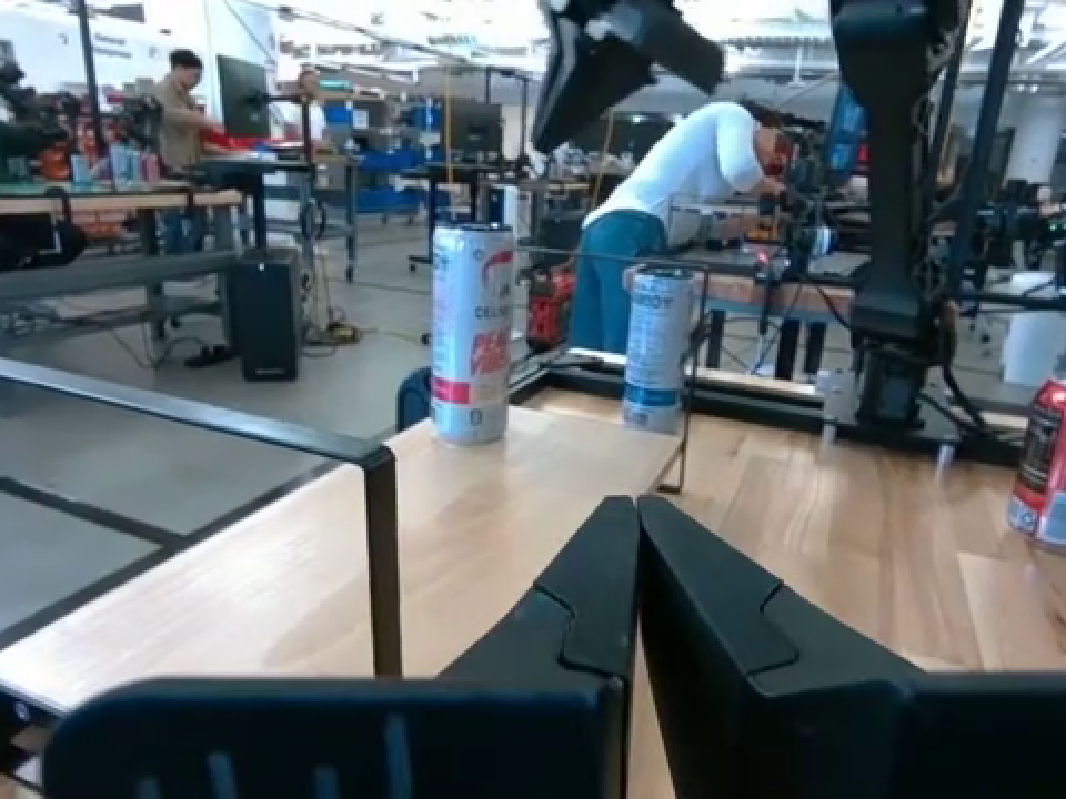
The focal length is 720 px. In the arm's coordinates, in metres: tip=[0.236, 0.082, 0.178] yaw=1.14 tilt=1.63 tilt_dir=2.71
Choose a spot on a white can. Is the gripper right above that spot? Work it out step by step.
White can: pixel (471, 251)
Where the gripper would land: below the picture
Error right in the picture ~ -0.082 m
Error up in the picture ~ 0.404 m
Picture right, in the arm's axes = (cos(yaw), sin(yaw)) = (cos(1.14), sin(1.14)) = (0.418, 0.909)
Picture up, in the arm's axes = (-sin(yaw), cos(yaw)) = (-0.909, 0.418)
Move = error right * picture right + error up * picture up = -0.082 * (0.418, 0.909) + 0.404 * (-0.909, 0.418) = (-0.402, 0.094) m
Goal = tip + move = (0.236, 0.082) + (-0.402, 0.094) = (-0.166, 0.176) m
Length of the move = sqrt((-0.402)**2 + 0.094**2) = 0.413 m
Lined up (within 0.02 m)? 0.413 >= 0.02, so no
